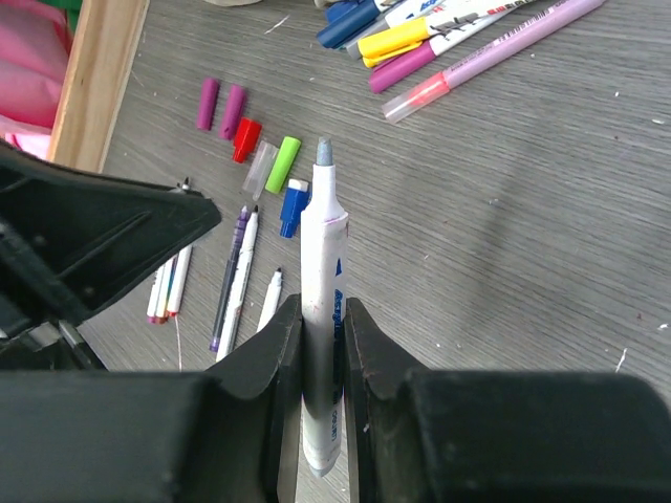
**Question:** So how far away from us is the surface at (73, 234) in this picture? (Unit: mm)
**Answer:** Roughly 178mm.

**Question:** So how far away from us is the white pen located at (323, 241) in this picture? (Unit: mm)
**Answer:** Roughly 105mm.

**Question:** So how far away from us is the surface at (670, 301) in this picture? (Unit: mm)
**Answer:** Roughly 177mm.

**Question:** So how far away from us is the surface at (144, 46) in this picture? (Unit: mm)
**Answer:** Roughly 416mm.

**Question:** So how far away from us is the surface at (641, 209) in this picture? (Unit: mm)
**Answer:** Roughly 184mm.

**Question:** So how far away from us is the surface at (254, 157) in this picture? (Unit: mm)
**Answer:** Roughly 323mm.

